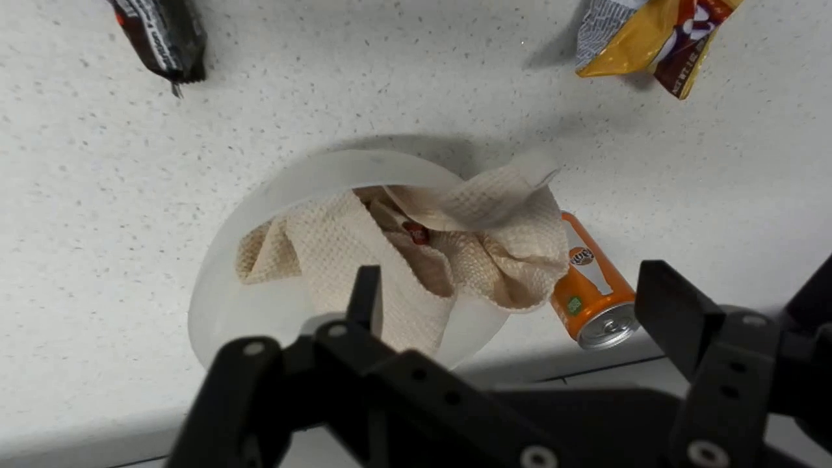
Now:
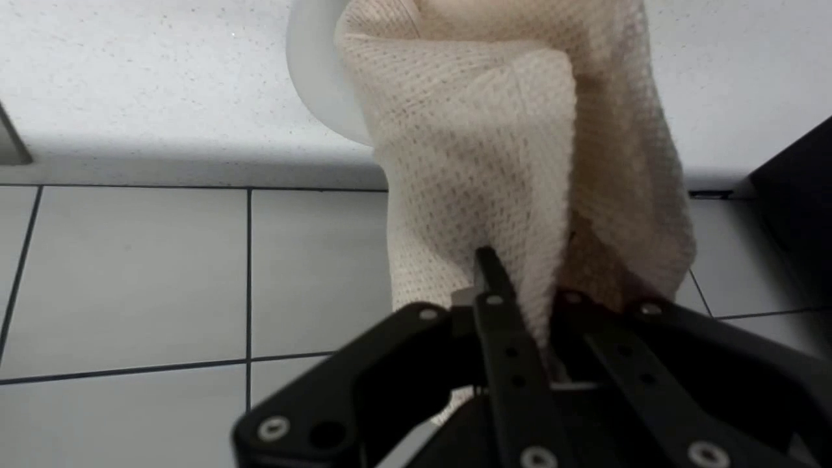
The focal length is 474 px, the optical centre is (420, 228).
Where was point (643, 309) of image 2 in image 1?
on the gripper
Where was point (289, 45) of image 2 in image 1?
[194, 344]
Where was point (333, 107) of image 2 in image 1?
hidden
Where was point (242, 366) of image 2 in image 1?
out of view
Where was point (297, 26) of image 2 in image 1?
[197, 327]
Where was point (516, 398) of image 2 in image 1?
on the gripper
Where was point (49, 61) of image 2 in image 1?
out of view
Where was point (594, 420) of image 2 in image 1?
on the gripper
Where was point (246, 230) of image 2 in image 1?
out of view
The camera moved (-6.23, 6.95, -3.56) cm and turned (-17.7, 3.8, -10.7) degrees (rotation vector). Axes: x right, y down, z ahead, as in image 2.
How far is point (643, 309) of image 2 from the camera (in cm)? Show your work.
In image 1: it moves with the camera, so can't triangulate
Estimated depth ≈ 11.8 cm
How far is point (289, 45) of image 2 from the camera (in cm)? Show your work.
In image 1: (194, 344)
Lens distortion: small
Without the rotation = (194, 344) rotated by (17.7, -3.8, 10.7) degrees = (153, 150)
Shift in x = 153 - 289 = -136 px
Pixels from centre = 153 - 420 = -267 px
Depth = (focal length * move right - pixels from centre * move ahead) / shift = (474 * (-6.23) - (-267) * (-3.56)) / (-136) = (-2953.02 - 950.52) / (-136) = -3903.54 / (-136) = 28.7 cm
